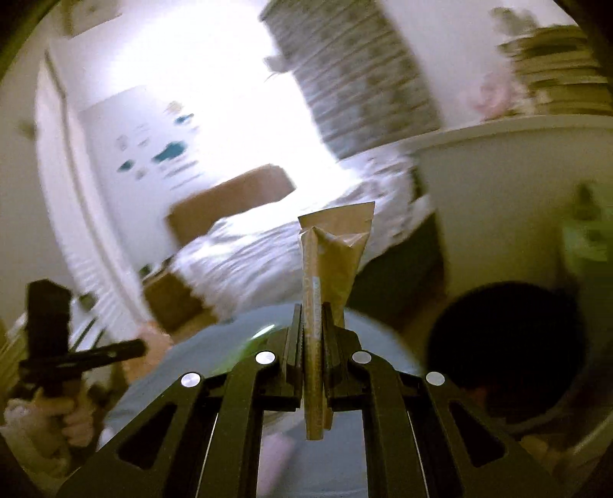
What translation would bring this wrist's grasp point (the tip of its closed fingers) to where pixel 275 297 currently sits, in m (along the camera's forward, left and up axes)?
(0.570, 0.099, -0.089)

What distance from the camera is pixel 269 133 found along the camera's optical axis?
280.5cm

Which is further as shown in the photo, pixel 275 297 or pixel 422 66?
pixel 422 66

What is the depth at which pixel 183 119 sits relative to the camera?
2.19 metres

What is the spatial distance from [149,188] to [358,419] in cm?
272.3

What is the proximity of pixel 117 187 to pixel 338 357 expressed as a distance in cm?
281.1

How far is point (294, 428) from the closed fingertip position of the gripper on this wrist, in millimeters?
187

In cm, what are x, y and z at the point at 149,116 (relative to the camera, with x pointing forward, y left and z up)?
(193.6, 184.0, 161.5)

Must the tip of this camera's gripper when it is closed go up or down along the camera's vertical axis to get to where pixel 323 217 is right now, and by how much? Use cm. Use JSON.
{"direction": "up", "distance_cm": 5.9}

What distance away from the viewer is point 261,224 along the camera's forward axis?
81.46 inches

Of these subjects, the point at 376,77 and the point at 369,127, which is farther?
the point at 369,127

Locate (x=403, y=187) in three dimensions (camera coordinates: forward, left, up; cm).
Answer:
(111.2, -48.7, 35.0)

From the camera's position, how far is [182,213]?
7.276 feet

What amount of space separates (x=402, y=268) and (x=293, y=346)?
89.2 centimetres

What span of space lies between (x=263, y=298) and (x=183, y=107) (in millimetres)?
2757

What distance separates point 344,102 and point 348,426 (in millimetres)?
2202

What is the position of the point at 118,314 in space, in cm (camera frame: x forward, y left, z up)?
(98.8, 106.6, -33.0)

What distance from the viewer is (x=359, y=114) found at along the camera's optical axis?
1.73m

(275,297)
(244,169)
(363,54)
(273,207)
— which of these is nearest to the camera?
(275,297)

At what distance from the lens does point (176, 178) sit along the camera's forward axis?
225.0 cm

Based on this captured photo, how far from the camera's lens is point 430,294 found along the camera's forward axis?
3.452ft

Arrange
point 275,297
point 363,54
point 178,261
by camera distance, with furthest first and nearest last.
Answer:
point 178,261
point 363,54
point 275,297

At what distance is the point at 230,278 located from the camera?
1.17 metres

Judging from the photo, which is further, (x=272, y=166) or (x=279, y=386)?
(x=272, y=166)

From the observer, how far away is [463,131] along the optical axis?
1.231ft

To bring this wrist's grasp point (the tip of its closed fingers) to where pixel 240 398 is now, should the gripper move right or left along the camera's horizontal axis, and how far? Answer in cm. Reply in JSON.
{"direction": "left", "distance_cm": 2.1}

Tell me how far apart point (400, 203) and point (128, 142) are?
9.042 feet
